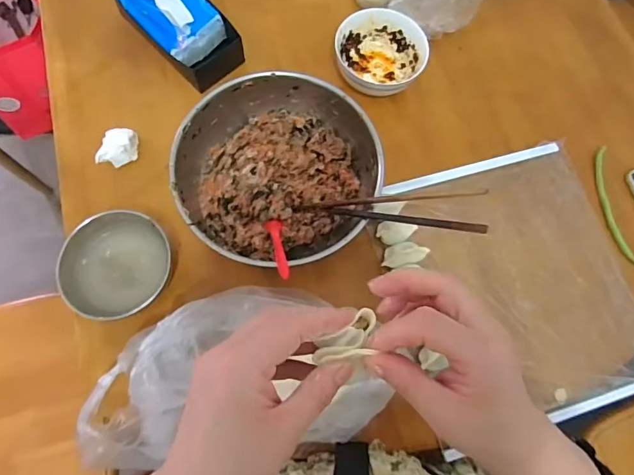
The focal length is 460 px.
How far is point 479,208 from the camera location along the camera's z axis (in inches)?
23.52

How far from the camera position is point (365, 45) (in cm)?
64.1

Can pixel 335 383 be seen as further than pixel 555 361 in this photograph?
No

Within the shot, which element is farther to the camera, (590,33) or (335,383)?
(590,33)

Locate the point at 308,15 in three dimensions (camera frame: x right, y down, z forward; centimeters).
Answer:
(-1.2, -34.4, 67.2)

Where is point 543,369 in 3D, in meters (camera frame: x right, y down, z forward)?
(0.265, 0.149, 0.561)

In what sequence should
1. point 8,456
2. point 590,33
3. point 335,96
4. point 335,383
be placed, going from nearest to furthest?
point 335,383 < point 335,96 < point 590,33 < point 8,456

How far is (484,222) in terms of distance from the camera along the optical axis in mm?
592

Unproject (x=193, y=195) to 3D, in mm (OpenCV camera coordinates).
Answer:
(-151, -55, 562)

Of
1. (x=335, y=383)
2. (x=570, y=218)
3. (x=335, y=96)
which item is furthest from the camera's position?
(x=570, y=218)

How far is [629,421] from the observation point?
0.89 metres

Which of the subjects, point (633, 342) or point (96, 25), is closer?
point (633, 342)

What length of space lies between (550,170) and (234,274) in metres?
0.44

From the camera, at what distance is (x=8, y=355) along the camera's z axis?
2.726ft

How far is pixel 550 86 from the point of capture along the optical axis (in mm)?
660

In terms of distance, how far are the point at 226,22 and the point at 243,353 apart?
519mm

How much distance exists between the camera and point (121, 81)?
2.051ft

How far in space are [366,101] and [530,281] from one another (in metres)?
0.33

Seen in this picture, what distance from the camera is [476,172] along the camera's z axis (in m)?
0.61

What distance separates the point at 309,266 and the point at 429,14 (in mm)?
409

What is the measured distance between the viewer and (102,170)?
22.81 inches

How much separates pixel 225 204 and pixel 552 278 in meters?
0.41

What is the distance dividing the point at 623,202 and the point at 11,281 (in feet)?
4.62
